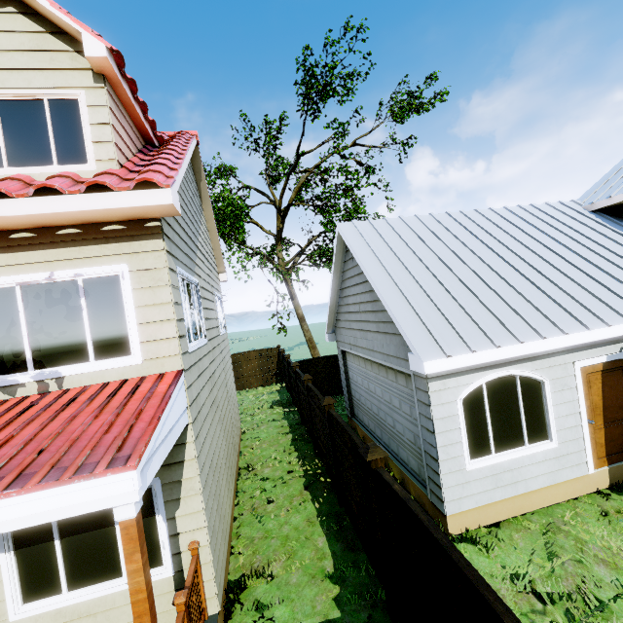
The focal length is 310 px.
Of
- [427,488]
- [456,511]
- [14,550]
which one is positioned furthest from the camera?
[427,488]

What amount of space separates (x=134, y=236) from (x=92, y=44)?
2.45 m

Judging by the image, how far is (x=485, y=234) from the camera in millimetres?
8180

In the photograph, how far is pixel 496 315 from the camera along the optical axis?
19.0 ft

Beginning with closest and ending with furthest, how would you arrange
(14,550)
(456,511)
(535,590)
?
(14,550) → (535,590) → (456,511)

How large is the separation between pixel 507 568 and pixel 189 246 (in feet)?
25.8

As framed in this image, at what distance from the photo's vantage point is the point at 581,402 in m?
6.15

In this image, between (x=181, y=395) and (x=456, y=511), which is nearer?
(x=181, y=395)

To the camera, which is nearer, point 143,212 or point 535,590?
point 143,212

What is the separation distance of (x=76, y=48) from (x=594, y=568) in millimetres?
10602

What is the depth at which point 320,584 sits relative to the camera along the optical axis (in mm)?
5090

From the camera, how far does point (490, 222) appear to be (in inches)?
341

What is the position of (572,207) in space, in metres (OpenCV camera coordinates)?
(7.88, -3.13, 9.39)

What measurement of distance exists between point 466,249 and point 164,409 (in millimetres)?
7309

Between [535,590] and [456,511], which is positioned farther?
[456,511]

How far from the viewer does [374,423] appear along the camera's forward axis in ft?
29.7

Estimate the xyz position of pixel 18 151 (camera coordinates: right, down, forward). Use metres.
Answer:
(-3.90, -2.13, 4.15)

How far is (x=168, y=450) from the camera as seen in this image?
3.41 meters

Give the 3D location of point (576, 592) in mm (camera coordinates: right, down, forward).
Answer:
(3835, 4061, 4504)

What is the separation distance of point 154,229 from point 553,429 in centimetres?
789

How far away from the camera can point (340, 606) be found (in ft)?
15.4

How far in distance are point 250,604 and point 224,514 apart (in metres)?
1.44

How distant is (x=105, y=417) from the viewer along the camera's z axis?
10.8ft
